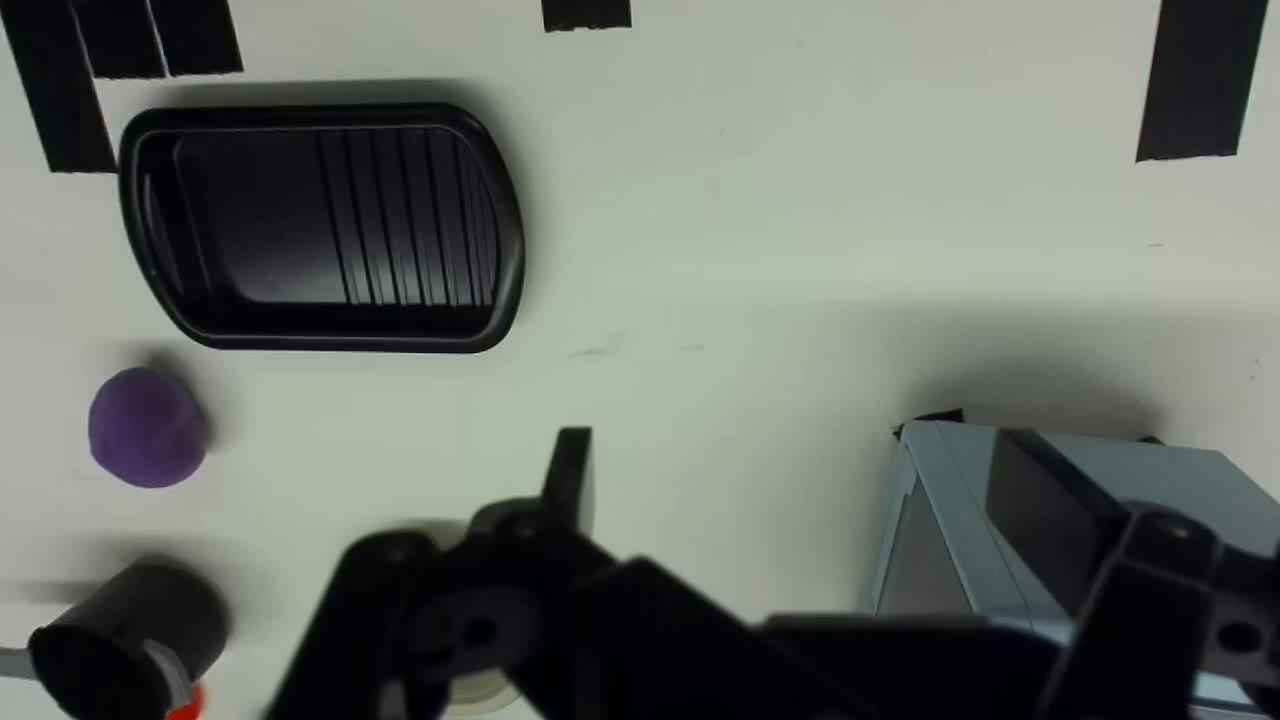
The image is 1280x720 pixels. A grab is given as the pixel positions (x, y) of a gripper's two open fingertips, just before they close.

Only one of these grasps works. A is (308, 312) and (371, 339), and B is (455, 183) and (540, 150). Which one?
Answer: B

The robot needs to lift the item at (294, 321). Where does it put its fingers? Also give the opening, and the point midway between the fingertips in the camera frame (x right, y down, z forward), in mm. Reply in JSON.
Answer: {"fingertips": [[340, 289], [348, 360]], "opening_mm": 52, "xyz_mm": [-202, -25, 494]}

